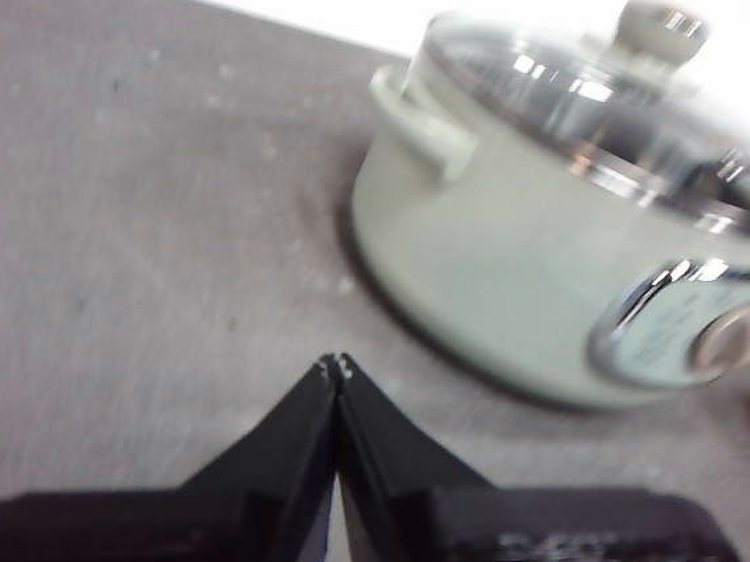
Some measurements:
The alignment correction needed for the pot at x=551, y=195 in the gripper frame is 97 millimeters to the right and 1 millimeter up.
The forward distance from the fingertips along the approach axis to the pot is 149 millimeters.
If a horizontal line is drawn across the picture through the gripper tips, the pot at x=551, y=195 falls above it.
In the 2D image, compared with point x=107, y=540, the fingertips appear higher.
